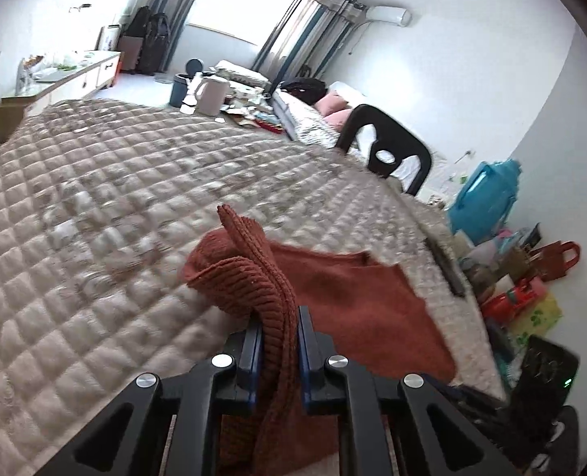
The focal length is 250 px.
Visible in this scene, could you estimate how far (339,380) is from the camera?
0.071 metres

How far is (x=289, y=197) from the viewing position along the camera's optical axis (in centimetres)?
35.5

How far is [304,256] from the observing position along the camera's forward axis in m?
0.273

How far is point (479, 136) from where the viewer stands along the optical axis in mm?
1625

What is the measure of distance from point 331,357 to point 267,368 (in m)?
0.033

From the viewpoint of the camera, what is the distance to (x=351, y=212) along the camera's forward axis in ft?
1.402

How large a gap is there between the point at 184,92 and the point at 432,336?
8.435 ft

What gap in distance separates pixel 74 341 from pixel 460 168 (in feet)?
7.967

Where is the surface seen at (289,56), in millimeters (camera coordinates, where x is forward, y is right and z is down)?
(3386, -9, -3032)

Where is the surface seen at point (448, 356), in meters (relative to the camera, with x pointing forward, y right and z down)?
(0.251, 0.202, 0.149)

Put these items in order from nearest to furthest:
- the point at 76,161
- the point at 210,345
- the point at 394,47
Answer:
1. the point at 210,345
2. the point at 76,161
3. the point at 394,47

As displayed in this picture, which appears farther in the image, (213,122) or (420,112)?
(420,112)

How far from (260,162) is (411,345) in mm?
340

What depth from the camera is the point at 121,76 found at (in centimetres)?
220.8

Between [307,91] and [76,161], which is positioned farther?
[307,91]

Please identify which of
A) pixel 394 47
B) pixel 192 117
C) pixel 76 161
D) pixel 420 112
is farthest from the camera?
pixel 394 47

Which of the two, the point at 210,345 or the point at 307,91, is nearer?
the point at 210,345

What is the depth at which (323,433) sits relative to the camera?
12.8 centimetres

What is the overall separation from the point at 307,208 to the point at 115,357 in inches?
11.89

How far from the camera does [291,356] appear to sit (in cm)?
9.9

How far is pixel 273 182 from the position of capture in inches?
14.33

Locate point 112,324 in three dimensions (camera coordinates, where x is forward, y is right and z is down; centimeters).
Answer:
(13.2, -12.3, 5.9)

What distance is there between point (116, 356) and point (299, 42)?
4.596 metres
